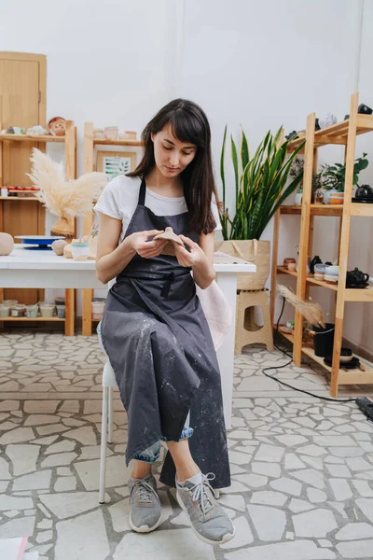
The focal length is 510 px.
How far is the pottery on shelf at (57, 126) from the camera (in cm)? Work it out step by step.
Edges: (56, 116), (56, 136)
Real span ~ 16.1 cm
Span in pixels = 136 - 116 = 20 px
Depth = focal length * real span / span in pixels = 510 * 16.1 / 20 = 410.6 cm
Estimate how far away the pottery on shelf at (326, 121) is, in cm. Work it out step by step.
Edges: (319, 125), (336, 117)
Real span ~ 12.0 cm
Span in pixels = sqrt((336 - 319)**2 + (125 - 117)**2) = 19 px
Depth = focal length * real span / span in pixels = 510 * 12.0 / 19 = 322.1 cm
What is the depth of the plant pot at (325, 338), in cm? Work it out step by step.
Edges: (326, 323), (323, 358)
Real span ~ 21.9 cm
Span in pixels = sqrt((326 - 323)**2 + (358 - 323)**2) = 35 px
Depth = focal length * real span / span in pixels = 510 * 21.9 / 35 = 319.1 cm
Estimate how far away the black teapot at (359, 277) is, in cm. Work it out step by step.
Edges: (346, 278), (369, 278)
Real span ~ 13.5 cm
Span in pixels = 369 - 346 = 23 px
Depth = focal length * real span / span in pixels = 510 * 13.5 / 23 = 299.3 cm
